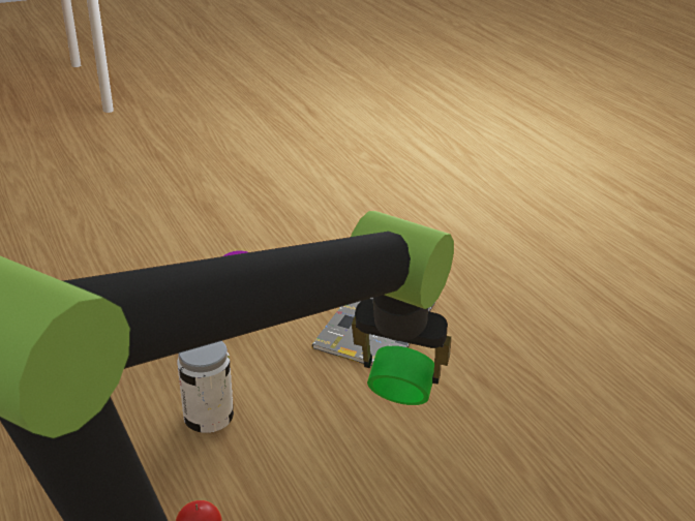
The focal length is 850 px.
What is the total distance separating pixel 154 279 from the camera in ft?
1.996

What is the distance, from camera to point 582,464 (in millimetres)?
1331

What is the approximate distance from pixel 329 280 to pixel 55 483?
296 mm

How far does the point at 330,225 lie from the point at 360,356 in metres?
0.473

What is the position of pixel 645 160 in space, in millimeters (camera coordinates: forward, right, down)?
(2244, 803, -269)

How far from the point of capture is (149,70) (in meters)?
2.678

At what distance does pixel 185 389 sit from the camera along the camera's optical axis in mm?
1329

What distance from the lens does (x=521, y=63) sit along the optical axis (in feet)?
9.297

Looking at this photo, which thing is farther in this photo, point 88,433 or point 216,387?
point 216,387

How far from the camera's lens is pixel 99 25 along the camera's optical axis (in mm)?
2276

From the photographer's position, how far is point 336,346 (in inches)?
60.95

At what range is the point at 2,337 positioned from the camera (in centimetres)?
48.8

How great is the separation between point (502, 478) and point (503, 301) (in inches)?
18.57

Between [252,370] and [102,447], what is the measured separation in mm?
920

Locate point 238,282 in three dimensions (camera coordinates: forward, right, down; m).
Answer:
(0.672, -0.086, 0.018)

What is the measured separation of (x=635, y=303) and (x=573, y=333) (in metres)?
0.182

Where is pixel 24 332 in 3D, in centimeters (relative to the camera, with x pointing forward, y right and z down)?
(48.6, -18.2, 4.1)

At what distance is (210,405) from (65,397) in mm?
837

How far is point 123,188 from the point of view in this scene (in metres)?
2.044
